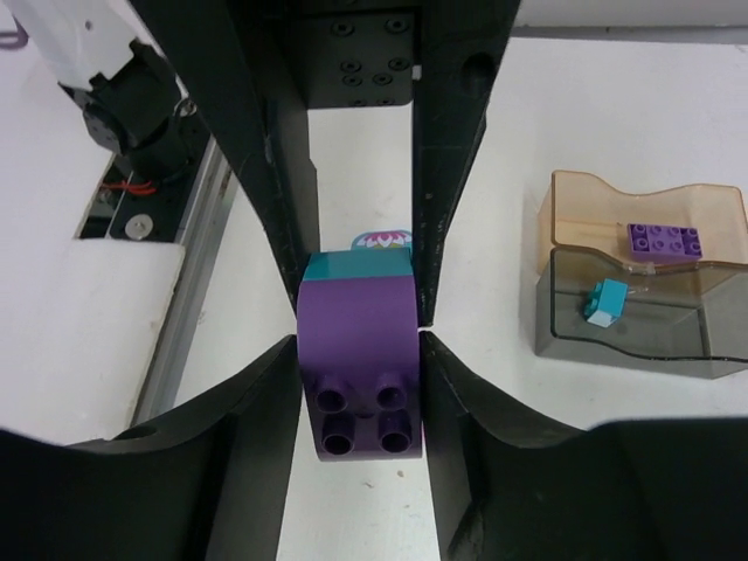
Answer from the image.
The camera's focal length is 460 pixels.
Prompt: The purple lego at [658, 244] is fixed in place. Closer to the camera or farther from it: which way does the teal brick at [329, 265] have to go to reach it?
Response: Farther.

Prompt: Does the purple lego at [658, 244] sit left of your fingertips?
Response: Nope.

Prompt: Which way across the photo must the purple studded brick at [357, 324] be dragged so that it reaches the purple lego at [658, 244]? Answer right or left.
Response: Right.

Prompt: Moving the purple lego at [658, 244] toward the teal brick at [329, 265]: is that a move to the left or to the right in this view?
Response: Left.

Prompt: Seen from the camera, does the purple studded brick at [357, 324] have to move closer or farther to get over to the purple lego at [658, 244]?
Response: Farther.

